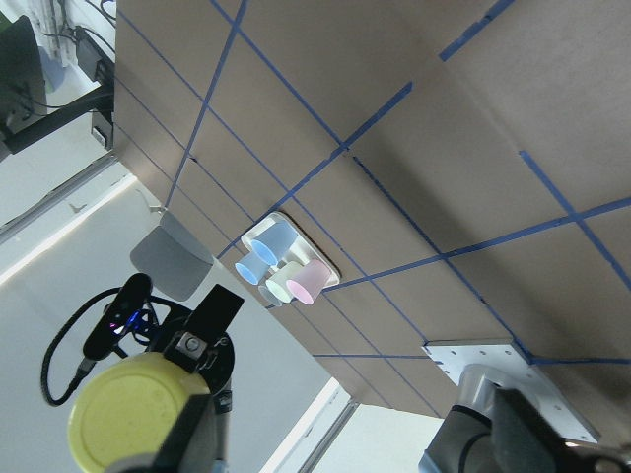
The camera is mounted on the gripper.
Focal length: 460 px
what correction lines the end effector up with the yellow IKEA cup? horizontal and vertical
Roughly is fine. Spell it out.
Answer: Left by fifteen centimetres; down by nine centimetres
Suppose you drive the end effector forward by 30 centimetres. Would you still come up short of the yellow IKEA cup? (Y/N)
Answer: N
